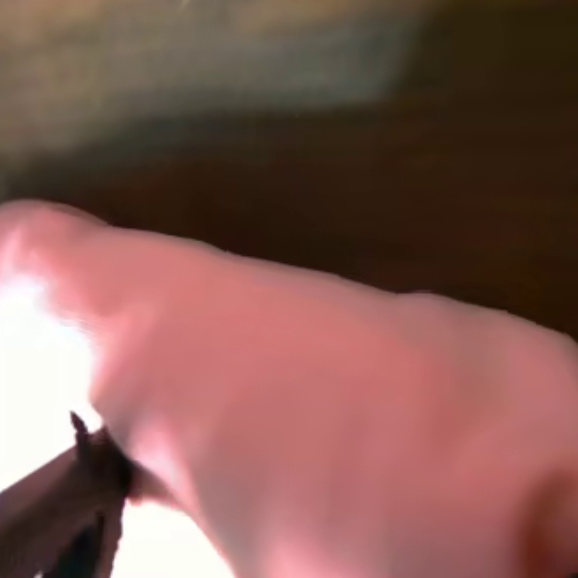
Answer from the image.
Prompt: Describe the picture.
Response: A blurry close-up shows a large, soft-looking pink object in front of a dark brown background, with a very bright white area and a dark piece at the lower left.

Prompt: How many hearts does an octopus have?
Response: Three hearts

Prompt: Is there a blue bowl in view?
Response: No, there is no blue bowl in view.

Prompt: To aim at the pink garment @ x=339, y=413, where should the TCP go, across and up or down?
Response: Right: 0.001 m; up: 0.026 m.

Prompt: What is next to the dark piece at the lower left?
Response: The large pink, soft-looking object is next to the dark piece.

